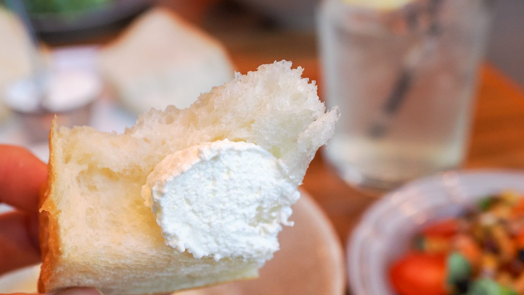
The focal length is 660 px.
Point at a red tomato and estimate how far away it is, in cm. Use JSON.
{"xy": [442, 228], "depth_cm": 30.8}
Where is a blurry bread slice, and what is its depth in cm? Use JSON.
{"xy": [163, 62], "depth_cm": 42.5}
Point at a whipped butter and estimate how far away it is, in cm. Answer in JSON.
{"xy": [222, 200], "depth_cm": 20.3}
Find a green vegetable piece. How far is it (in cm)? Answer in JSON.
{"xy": [457, 267], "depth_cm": 28.0}
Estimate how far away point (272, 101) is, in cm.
19.9
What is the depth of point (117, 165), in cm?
21.1
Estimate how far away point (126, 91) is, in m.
0.404
